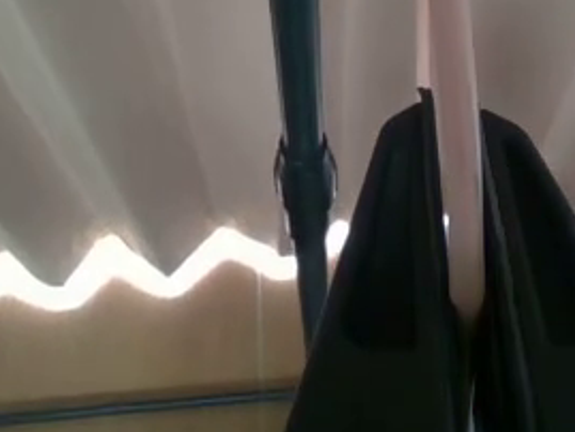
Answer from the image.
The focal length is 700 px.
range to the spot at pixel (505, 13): 788 mm
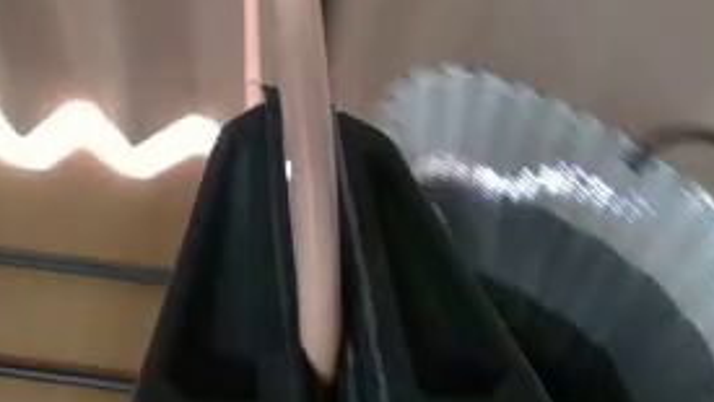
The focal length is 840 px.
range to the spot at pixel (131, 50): 1106 mm
